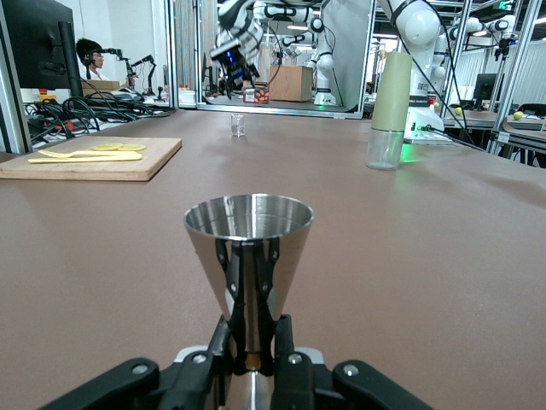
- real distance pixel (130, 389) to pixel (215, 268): 44 mm.
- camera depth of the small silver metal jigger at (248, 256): 105 mm.
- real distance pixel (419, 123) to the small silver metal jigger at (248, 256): 1139 mm.
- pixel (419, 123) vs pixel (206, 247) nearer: Pixel (206, 247).
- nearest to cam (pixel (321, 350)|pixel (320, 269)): Pixel (321, 350).
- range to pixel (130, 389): 101 mm.
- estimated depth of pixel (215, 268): 112 mm.
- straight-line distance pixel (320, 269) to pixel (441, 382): 136 mm.
